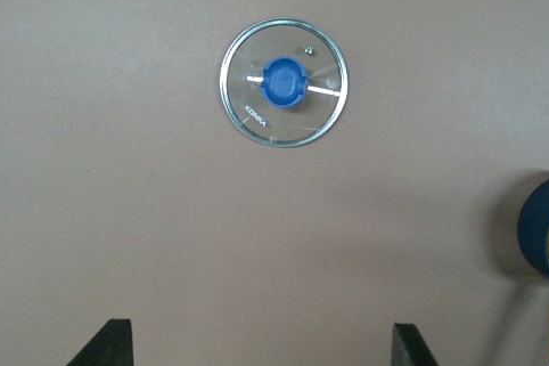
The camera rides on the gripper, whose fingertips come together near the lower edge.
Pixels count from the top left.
the move, not forward, that aims the claw at the blue knob @ (285, 74)? (in inches) Return JSON. Positive means right and up.
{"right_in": 0.1, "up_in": 6.3}
Checking: how far is the blue knob @ (285, 74) from my camera right now? (in inches) Return JSON.
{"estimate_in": 21.5}
